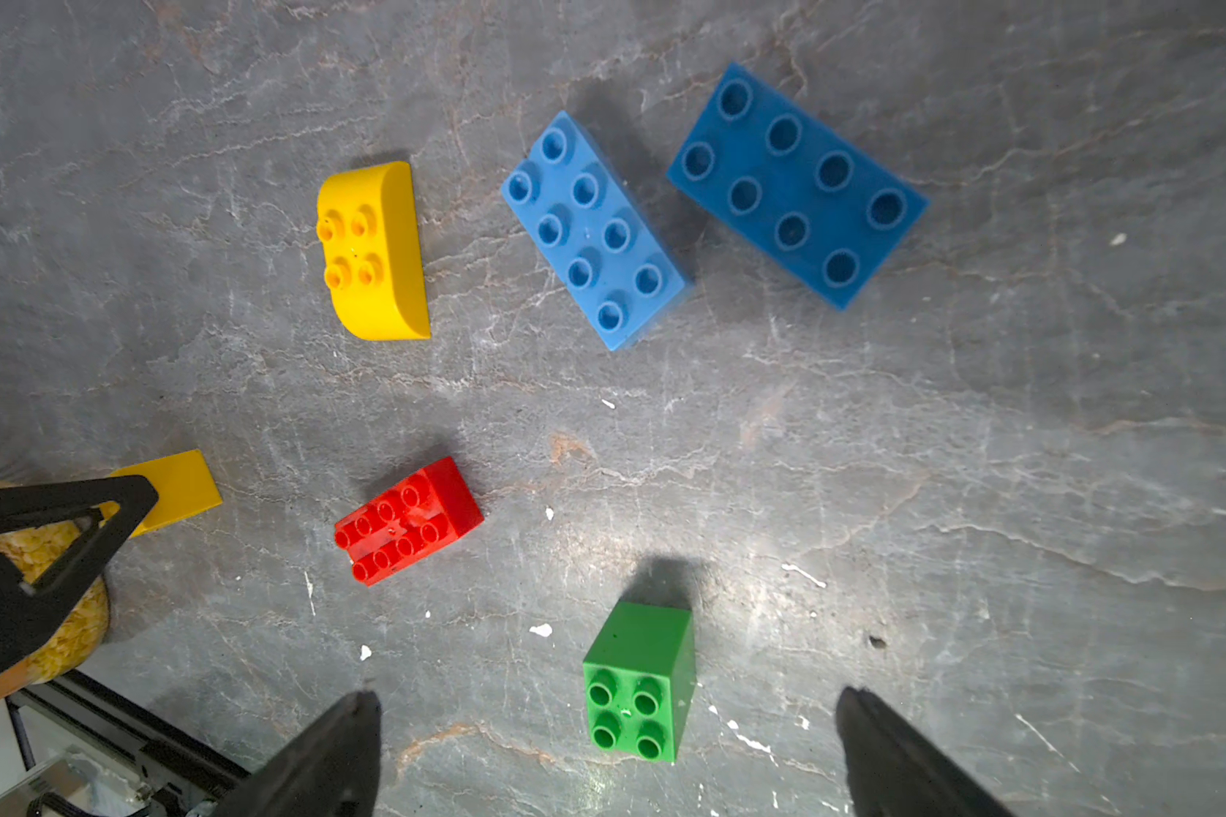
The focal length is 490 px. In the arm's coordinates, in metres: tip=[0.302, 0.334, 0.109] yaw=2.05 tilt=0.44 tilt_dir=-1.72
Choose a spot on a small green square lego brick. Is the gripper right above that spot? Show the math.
Small green square lego brick: pixel (637, 665)
Where the gripper would land: (707, 527)
Gap right in the image ~ -0.015 m
Gap up in the image ~ -0.036 m
Image right, in the arm's axes = (cos(yaw), sin(yaw)) = (cos(2.05), sin(2.05)) = (-0.461, 0.887)
Image up, in the arm's axes = (-sin(yaw), cos(yaw)) = (-0.887, -0.461)
Move = gap right * image right + gap up * image up = -0.015 * (-0.461, 0.887) + (-0.036) * (-0.887, -0.461) = (0.039, 0.003) m
Goal = tip + move = (0.302, 0.334) + (0.039, 0.003) = (0.341, 0.337) m
Distance to move = sqrt(0.039**2 + 0.003**2) = 0.039 m
Lined up (within 0.02 m)? 0.039 >= 0.02, so no
